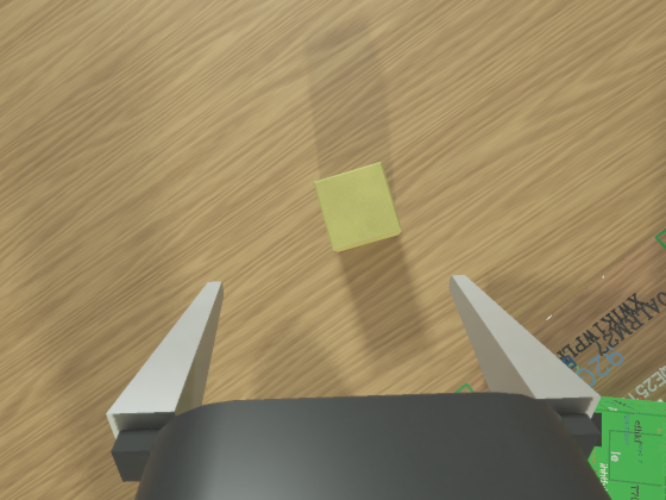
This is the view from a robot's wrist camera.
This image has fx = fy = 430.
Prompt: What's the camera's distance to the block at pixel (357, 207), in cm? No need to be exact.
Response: 24 centimetres

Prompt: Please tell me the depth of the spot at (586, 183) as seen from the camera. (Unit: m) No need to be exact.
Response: 0.27 metres

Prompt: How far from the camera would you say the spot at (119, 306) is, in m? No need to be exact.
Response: 0.29 metres

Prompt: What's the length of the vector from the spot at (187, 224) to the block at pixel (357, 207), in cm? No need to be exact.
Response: 13 centimetres

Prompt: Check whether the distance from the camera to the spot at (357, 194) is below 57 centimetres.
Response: Yes

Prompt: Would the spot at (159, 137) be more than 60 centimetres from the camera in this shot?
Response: No

